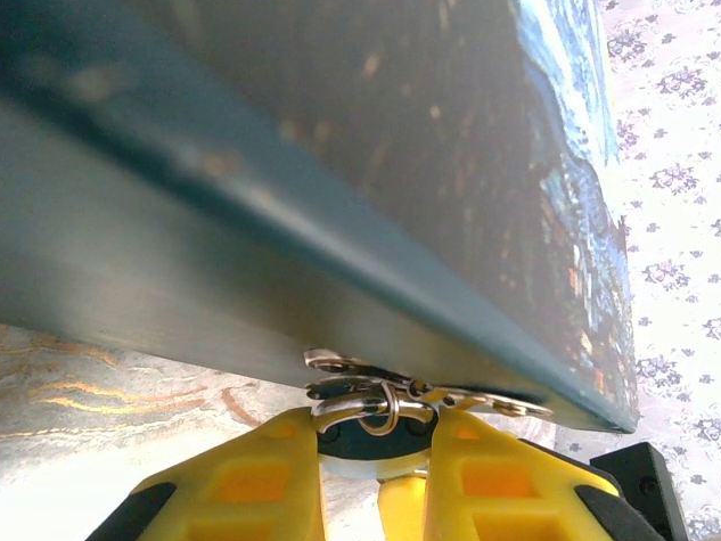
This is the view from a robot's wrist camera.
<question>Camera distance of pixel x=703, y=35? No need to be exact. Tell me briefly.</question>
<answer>That's 0.52 m.</answer>
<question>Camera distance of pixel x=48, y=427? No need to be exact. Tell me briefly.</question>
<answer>That's 0.10 m.</answer>
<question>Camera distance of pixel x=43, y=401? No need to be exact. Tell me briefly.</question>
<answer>That's 0.09 m.</answer>
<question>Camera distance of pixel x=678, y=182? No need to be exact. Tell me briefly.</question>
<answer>That's 0.53 m.</answer>
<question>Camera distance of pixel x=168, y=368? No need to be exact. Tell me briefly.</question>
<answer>That's 0.12 m.</answer>
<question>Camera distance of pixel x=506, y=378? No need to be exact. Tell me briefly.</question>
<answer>That's 0.07 m.</answer>
